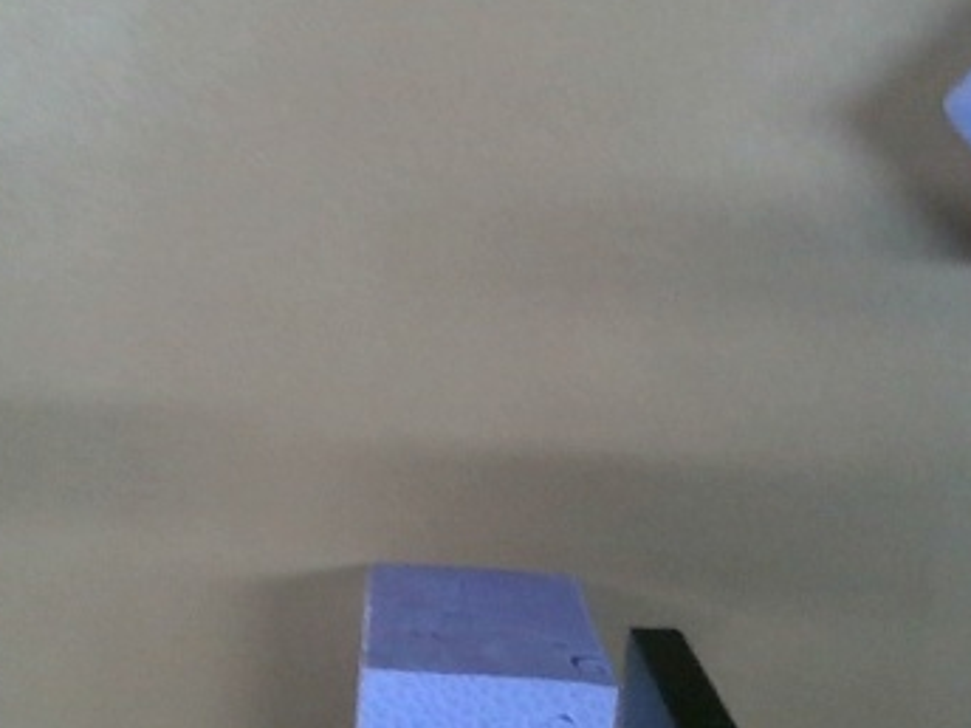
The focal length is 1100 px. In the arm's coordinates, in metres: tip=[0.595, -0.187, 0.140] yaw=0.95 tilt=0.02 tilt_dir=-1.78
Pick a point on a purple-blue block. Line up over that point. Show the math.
Purple-blue block: at (486, 687)
Spot straight below the gripper: (346, 440)
Offset right in the image ≈ 0.033 m
Offset up in the image ≈ -0.045 m
Image right, in the arm's axes = (cos(yaw), sin(yaw)) = (cos(0.95), sin(0.95)) = (0.582, 0.813)
Image up, in the arm's axes = (-sin(yaw), cos(yaw)) = (-0.813, 0.582)
Move = offset right × image right + offset up × image up = 0.033 × (0.582, 0.813) + (-0.045) × (-0.813, 0.582) = (0.056, 0.001) m
New position = tip + move = (0.595, -0.187) + (0.056, 0.001) = (0.651, -0.186) m
Length of the move = √(0.056² + 0.001²) = 0.056 m
Lined up before moving (within 0.02 m)? 0.056 ≥ 0.02, so no
